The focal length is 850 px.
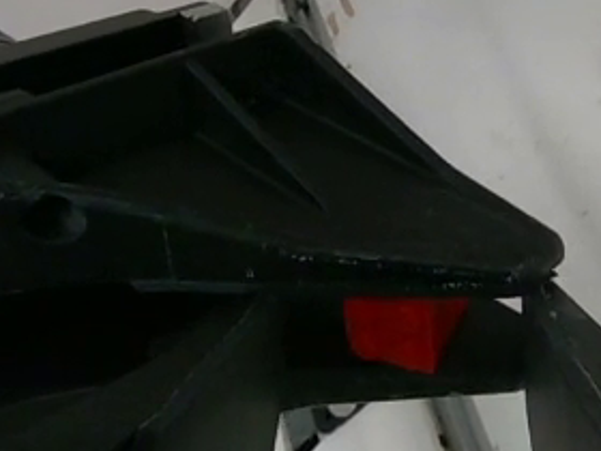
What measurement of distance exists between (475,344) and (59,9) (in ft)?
2.202

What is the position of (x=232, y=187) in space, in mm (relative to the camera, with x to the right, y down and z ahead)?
(-12, -7, 153)

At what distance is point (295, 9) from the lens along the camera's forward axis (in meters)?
0.740

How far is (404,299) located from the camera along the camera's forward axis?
0.143 metres

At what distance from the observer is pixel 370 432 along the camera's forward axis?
21.27 inches

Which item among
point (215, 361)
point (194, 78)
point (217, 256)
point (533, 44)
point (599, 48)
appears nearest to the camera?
point (215, 361)

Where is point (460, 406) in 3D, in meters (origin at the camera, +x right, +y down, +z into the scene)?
(0.093, 0.105, 0.489)

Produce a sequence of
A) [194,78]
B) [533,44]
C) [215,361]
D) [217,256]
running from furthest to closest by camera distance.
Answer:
[533,44], [194,78], [217,256], [215,361]

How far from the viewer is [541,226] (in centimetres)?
14.0

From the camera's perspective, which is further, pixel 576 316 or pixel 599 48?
pixel 599 48

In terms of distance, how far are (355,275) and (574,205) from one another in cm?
34.5

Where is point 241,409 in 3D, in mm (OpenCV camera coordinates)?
(-6, 20, 96)

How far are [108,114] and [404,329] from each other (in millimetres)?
67

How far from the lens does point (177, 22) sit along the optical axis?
18.8 centimetres

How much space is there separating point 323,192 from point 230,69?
0.131ft

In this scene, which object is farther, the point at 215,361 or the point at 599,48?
the point at 599,48

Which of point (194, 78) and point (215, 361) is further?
point (194, 78)

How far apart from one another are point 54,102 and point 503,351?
9.0cm

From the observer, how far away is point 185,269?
5.69 inches

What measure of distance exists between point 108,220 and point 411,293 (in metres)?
0.050

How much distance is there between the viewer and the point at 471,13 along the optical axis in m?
0.547

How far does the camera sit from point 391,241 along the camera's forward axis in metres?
0.137

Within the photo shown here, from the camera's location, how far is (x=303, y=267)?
0.138 m
